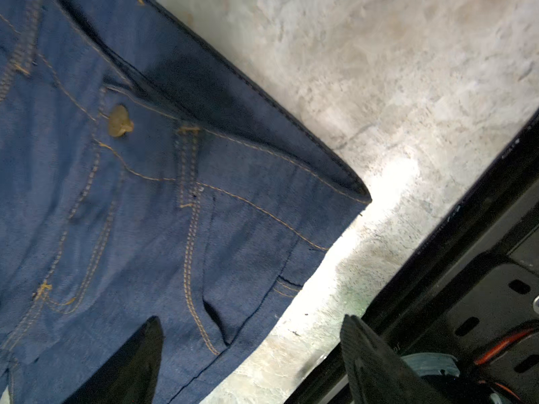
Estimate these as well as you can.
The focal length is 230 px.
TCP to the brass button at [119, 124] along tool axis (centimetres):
10.5
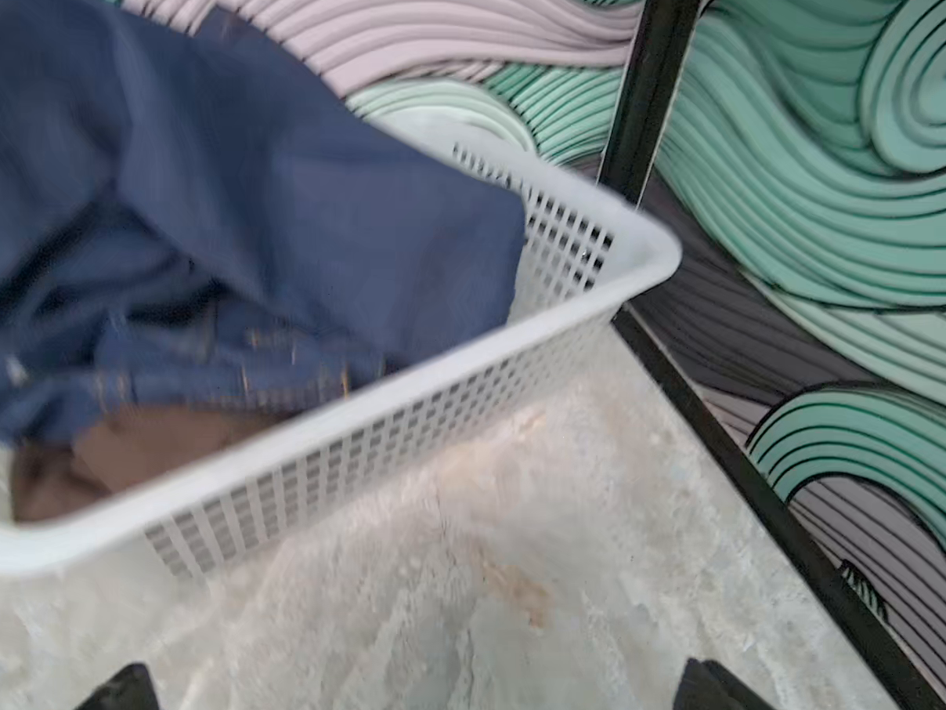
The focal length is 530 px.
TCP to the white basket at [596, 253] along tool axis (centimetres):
26.0
